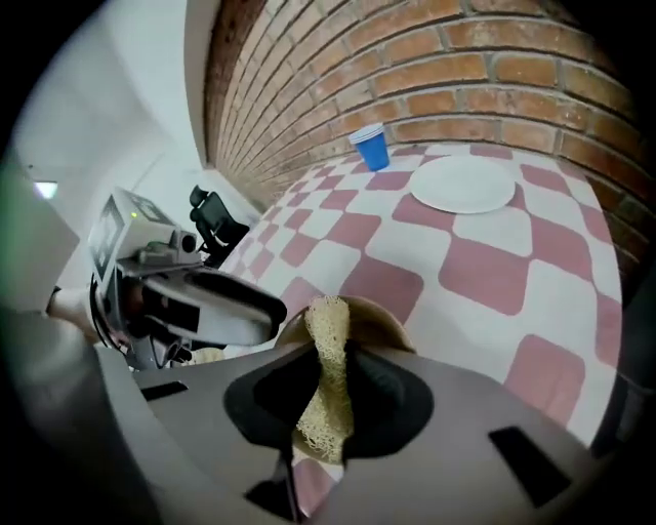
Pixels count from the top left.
<question>What's farther from the viewpoint: the spot at pixel 413,270 or the spot at pixel 419,204?</question>
<answer>The spot at pixel 419,204.</answer>
<question>how far is the spot at pixel 339,179 from the spot at pixel 413,270 in real life
(in millimetres) A rough figure will do.</question>
<answer>325 mm.</answer>
<question>How far does the spot at pixel 460,239 sit from the spot at pixel 363,353? (in millimetres) A rough figure will do.</question>
<answer>160 mm.</answer>
<question>camera-to-spot at pixel 229,140 minus camera-to-spot at pixel 339,179? (in millimetres) A rough figure will do.</question>
<answer>476 mm.</answer>
<question>I need the actual distance from the spot at pixel 419,204 to the spot at pixel 259,357, not the on-screen one. (in millimetres) A rough figure will do.</question>
<answer>249 mm.</answer>
